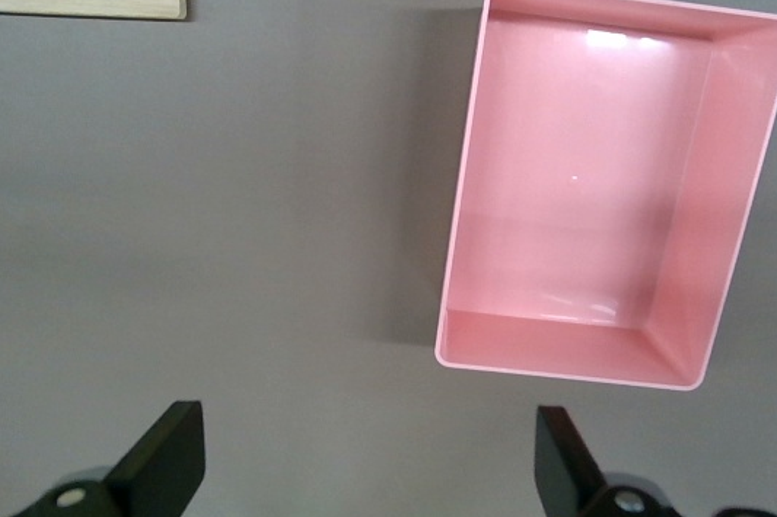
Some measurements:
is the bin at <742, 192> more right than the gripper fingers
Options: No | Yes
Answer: Yes
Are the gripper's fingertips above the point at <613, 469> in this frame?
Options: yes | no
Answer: yes
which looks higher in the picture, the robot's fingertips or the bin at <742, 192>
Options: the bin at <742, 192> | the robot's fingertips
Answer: the bin at <742, 192>
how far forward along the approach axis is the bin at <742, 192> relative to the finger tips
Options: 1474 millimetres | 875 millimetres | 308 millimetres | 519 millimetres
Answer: 308 millimetres
